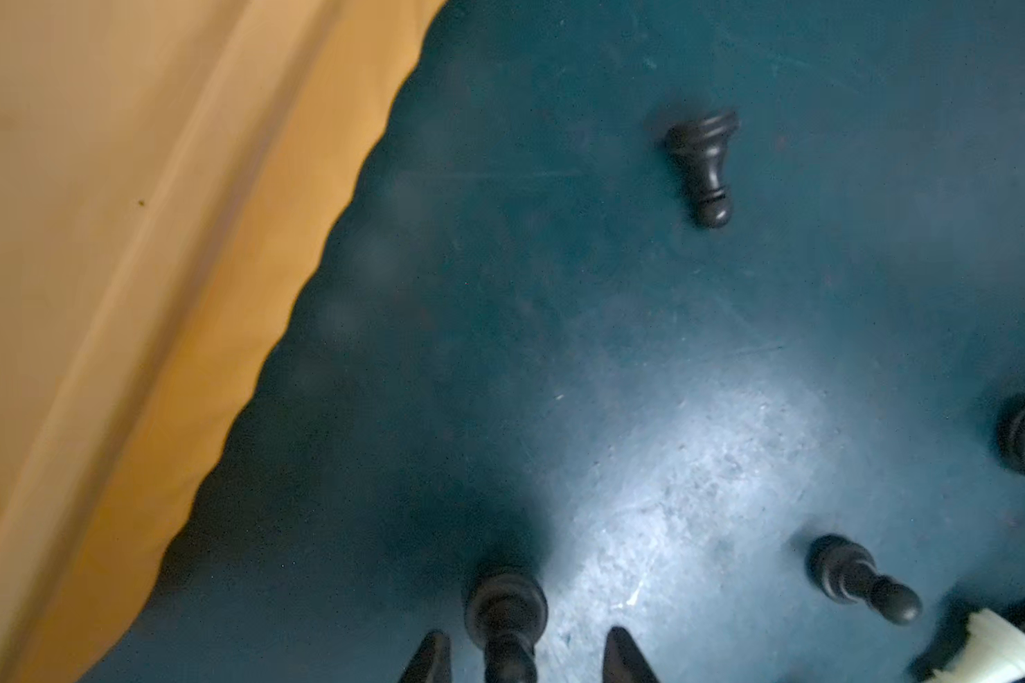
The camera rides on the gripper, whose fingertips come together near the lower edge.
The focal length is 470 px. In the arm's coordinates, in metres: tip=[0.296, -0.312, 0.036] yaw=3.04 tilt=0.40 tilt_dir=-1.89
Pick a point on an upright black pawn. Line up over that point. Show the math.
Upright black pawn: pixel (504, 632)
Going straight down, the gripper lands at: (526, 665)
Error right in the picture ≈ -0.004 m
Error up in the picture ≈ 0.003 m
Picture right, in the arm's axes = (cos(yaw), sin(yaw)) = (cos(3.04), sin(3.04)) = (-0.995, 0.101)
Picture up, in the arm's axes = (-sin(yaw), cos(yaw)) = (-0.101, -0.995)
Move = error right × picture right + error up × picture up = -0.004 × (-0.995, 0.101) + 0.003 × (-0.101, -0.995) = (0.004, -0.003) m
New position = tip + move = (0.296, -0.312) + (0.004, -0.003) = (0.300, -0.315) m
Distance to move = √(0.004² + (-0.003)²) = 0.005 m
Lined up already (within 0.02 m)? 0.005 < 0.02, so yes
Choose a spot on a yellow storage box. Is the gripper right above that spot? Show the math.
Yellow storage box: pixel (46, 285)
Going straight down, the gripper lands at: (526, 665)
Error right in the picture ≈ -0.103 m
Error up in the picture ≈ 0.075 m
Picture right, in the arm's axes = (cos(yaw), sin(yaw)) = (cos(3.04), sin(3.04)) = (-0.995, 0.101)
Picture up, in the arm's axes = (-sin(yaw), cos(yaw)) = (-0.101, -0.995)
Move = error right × picture right + error up × picture up = -0.103 × (-0.995, 0.101) + 0.075 × (-0.101, -0.995) = (0.095, -0.085) m
New position = tip + move = (0.296, -0.312) + (0.095, -0.085) = (0.391, -0.397) m
Distance to move = √(0.095² + (-0.085)²) = 0.127 m
Lined up (within 0.02 m)? 0.127 ≥ 0.02, so no
